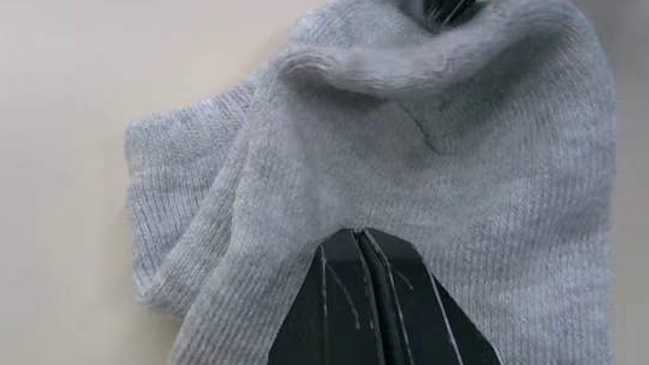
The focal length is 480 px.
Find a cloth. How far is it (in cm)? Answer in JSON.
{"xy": [461, 140], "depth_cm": 11.1}
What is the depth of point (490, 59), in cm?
10.8
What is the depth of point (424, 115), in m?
0.113
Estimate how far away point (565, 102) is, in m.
0.100
